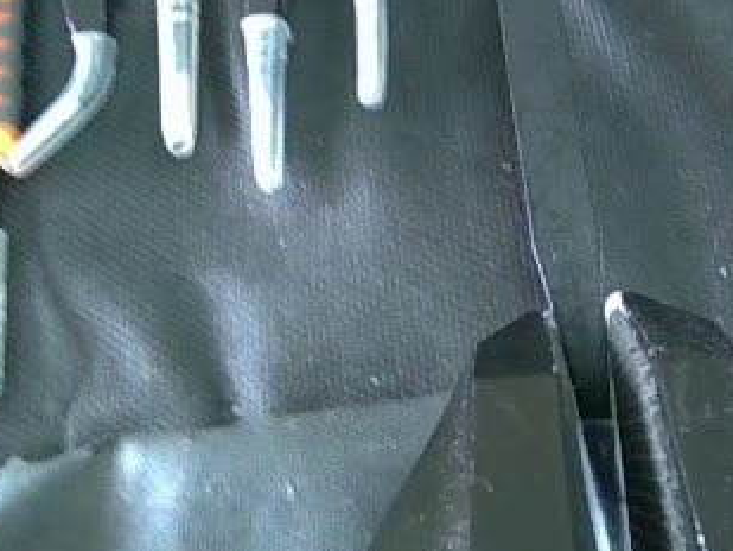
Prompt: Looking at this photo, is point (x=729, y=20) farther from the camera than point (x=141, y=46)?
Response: No

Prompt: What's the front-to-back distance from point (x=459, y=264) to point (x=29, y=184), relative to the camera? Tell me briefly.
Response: The range offset of point (x=29, y=184) beyond point (x=459, y=264) is 0.8 inches.

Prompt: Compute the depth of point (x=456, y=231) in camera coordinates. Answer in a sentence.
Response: Seen from the camera, point (x=456, y=231) lies at a depth of 4.5 inches.

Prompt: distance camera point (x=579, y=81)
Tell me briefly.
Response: The photo places point (x=579, y=81) at a depth of 4.7 inches.

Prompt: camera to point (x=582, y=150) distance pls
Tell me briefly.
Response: The photo places point (x=582, y=150) at a depth of 4.5 inches.

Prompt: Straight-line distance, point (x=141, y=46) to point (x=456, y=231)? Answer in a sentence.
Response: Taking depth into account, point (x=141, y=46) and point (x=456, y=231) are 2.3 inches apart.

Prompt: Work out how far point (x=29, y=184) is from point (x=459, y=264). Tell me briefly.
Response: As the crow flies, point (x=29, y=184) to point (x=459, y=264) is 2.4 inches.

